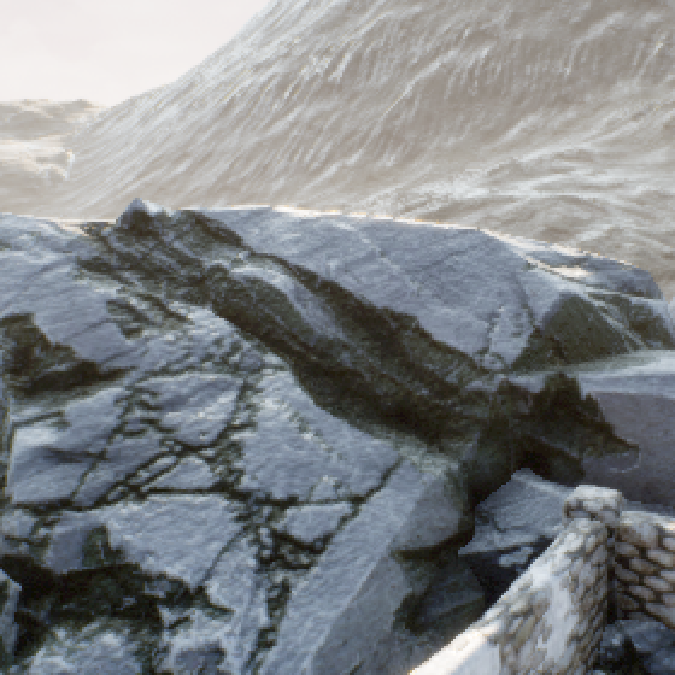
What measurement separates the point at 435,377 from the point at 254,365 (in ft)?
10.1

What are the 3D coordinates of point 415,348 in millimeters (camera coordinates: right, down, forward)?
(1467, 143, 13799)

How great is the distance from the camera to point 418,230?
1580 centimetres

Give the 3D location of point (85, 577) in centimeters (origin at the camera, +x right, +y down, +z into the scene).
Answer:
(-315, 303, 1100)

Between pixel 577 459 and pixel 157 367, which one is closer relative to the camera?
pixel 577 459

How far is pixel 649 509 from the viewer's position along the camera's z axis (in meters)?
12.2

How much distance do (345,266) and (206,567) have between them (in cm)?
645

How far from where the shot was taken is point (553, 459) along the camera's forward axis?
505 inches

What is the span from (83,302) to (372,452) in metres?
6.23

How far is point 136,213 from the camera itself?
16.5 meters

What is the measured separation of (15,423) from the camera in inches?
509

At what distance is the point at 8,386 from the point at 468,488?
776 cm

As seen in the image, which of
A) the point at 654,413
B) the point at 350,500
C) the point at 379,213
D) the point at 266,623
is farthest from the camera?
the point at 379,213

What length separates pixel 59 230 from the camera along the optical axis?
646 inches

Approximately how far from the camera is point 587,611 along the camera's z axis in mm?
9981

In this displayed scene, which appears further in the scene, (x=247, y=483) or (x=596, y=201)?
(x=596, y=201)

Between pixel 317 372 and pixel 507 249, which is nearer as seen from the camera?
pixel 317 372

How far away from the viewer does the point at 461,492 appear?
12026mm

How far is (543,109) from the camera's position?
240 ft

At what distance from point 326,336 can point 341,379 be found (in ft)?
2.76

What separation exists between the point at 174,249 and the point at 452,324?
6.00 metres

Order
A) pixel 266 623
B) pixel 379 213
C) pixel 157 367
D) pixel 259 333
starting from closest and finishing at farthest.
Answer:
pixel 266 623
pixel 157 367
pixel 259 333
pixel 379 213

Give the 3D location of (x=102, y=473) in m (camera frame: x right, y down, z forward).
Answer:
(-3.24, 1.86, 11.90)
